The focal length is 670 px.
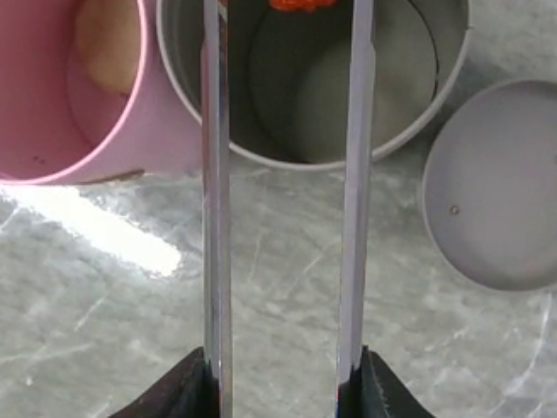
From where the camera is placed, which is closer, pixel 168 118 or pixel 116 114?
pixel 168 118

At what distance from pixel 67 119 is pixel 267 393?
0.20m

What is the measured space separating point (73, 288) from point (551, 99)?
0.30 metres

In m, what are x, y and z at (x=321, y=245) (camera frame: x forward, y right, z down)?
(0.391, 0.026, 0.022)

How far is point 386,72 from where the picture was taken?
375 millimetres

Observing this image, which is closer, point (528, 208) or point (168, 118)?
point (168, 118)

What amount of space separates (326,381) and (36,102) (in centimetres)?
22.4

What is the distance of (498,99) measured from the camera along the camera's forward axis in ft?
1.20

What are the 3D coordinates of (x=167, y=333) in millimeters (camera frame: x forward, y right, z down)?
(410, -68, 77)

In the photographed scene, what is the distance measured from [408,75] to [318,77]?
0.162ft

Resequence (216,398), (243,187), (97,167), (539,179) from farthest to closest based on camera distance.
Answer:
1. (243,187)
2. (539,179)
3. (97,167)
4. (216,398)

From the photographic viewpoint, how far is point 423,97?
372mm

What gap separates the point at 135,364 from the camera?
41.5 centimetres

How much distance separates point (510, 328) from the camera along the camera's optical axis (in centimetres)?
37.7

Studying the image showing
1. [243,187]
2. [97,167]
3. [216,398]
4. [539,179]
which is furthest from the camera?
[243,187]

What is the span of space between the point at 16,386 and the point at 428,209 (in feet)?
0.93

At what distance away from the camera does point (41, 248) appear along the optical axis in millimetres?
419

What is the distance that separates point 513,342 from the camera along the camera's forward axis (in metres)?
0.38

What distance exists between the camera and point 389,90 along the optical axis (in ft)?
1.23

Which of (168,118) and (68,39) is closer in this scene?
(168,118)

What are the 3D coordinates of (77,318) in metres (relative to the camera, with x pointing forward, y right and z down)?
(0.419, -0.126, 0.069)

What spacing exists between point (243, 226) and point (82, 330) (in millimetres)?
123

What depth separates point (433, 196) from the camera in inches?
14.79
